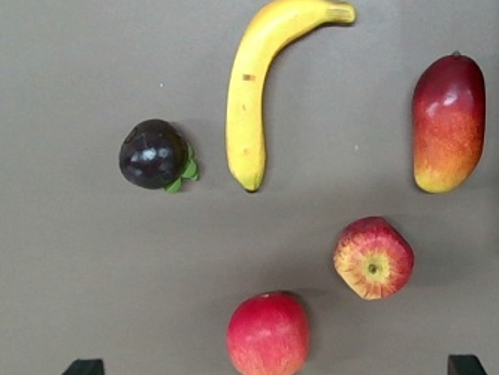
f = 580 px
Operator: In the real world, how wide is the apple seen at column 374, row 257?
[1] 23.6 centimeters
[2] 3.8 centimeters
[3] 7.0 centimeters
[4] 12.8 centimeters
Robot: [3]
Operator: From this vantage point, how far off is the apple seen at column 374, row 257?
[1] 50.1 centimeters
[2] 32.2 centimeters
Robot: [1]
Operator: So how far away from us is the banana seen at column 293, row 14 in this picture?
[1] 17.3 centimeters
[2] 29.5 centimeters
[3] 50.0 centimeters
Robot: [3]
